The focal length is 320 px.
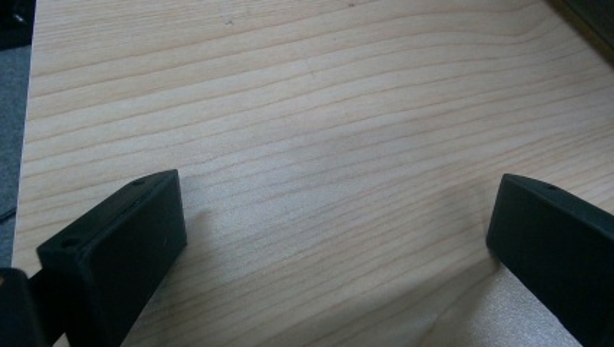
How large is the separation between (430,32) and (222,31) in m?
0.092

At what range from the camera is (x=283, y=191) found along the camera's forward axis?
4.28 inches

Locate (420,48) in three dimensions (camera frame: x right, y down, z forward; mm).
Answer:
(48, -53, 133)

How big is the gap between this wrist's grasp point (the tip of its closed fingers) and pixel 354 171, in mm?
11

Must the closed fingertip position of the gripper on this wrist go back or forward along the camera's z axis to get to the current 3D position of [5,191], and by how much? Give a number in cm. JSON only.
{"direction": "forward", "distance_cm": 60.9}

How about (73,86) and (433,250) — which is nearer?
(433,250)

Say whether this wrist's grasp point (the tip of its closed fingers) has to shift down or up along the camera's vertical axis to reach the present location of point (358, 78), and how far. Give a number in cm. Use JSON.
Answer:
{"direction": "up", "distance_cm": 4.6}

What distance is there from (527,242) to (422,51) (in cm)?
8.8

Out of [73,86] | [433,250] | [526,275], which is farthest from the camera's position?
[73,86]

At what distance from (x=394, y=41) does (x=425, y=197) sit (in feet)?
0.231

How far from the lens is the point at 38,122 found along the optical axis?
4.60 inches

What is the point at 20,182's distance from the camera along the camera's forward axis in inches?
4.18

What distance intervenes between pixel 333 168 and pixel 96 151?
8.6 centimetres

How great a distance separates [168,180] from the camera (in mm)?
80

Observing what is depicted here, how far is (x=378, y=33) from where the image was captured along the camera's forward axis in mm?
136

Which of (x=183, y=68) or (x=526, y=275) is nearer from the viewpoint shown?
(x=526, y=275)

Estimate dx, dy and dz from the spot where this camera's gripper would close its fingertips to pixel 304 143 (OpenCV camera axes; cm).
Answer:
(-1.0, -1.9, 0.4)

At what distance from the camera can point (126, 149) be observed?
11.3 cm

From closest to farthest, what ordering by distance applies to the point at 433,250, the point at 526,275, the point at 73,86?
the point at 526,275
the point at 433,250
the point at 73,86

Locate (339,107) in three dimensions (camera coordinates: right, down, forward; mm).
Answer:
(13, -26, 122)

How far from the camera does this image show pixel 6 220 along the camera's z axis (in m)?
0.696

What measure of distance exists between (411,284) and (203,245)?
0.067m

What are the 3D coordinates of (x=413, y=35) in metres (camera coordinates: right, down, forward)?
(0.046, -0.060, 0.136)

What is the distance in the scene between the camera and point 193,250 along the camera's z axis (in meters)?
0.100

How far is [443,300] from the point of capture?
9.6 cm

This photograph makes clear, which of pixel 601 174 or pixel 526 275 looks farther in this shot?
pixel 601 174

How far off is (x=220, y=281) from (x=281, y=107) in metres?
0.067
